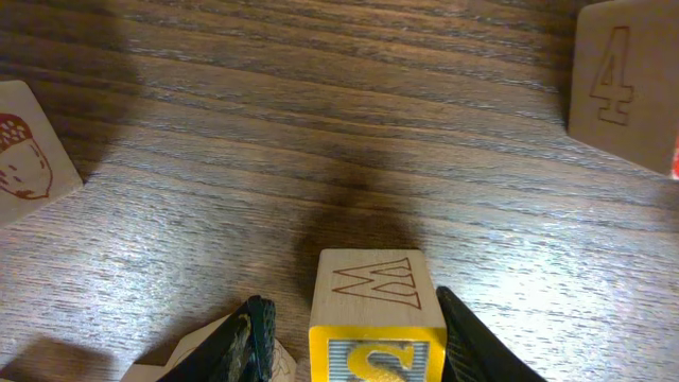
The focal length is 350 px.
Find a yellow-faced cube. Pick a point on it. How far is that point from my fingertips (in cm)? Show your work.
Where the fingertips would meet: pixel (336, 313), depth ≈ 9.5 cm
Yellow-faced cube: pixel (378, 324), depth ≈ 7.3 cm
Forward = object depth - fingertip depth = 7.3 - 9.5 = -2.2 cm
Right of the fingertips ≈ 0.9 cm
Down from the fingertips ≈ -0.6 cm
Straight-line distance = √(forward² + right² + down²) = √((-2.2)² + 0.9² + (-0.6)²) = 2.5 cm
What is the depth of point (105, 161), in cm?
9.5
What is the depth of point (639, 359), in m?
0.114
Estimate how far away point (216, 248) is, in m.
0.104
